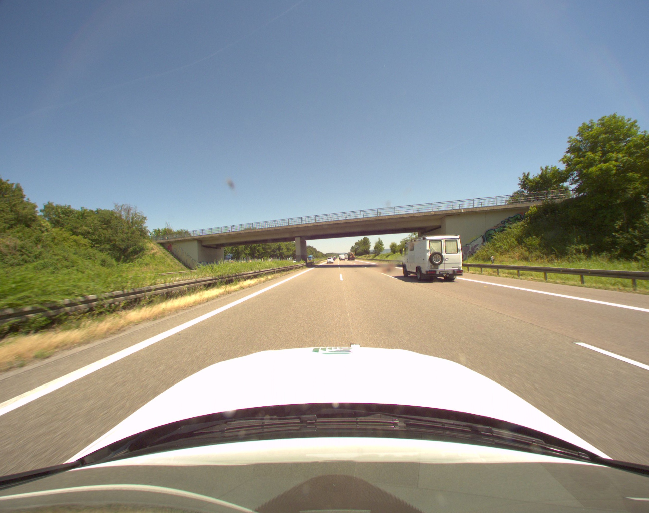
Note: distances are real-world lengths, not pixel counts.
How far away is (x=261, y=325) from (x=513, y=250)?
27.0 metres

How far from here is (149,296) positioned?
26.8ft

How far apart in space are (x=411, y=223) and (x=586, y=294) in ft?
87.7

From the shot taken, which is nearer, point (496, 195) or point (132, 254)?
point (496, 195)

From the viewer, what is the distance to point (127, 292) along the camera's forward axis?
7137mm

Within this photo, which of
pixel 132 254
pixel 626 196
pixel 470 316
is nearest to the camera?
pixel 470 316

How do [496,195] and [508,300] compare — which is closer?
[508,300]

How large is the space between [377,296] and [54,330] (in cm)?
862

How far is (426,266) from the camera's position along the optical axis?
13526 millimetres

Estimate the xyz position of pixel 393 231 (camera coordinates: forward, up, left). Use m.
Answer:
(41.73, 4.08, -11.13)

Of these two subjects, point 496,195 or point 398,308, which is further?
point 496,195

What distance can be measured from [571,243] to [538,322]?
22.7 metres

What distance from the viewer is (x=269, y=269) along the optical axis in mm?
20148

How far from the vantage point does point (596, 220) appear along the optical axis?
20.3 meters

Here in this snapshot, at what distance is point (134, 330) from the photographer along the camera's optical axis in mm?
5550

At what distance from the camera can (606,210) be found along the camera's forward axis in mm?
19894

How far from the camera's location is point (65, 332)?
4.90m

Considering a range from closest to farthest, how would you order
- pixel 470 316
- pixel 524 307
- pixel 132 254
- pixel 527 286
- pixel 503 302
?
pixel 470 316
pixel 524 307
pixel 503 302
pixel 527 286
pixel 132 254

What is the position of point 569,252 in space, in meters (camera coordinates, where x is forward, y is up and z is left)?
(20.01, 0.20, -19.83)

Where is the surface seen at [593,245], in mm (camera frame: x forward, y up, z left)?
(19872, 791, -21654)

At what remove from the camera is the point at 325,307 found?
7.49 m

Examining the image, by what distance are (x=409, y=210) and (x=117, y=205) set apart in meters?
52.7

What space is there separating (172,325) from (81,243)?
4524 centimetres
